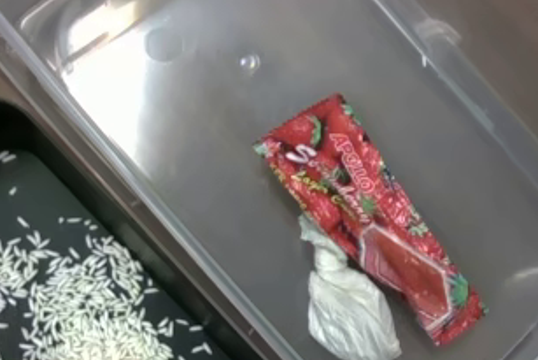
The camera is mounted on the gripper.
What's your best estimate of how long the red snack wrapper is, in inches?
5.3 inches
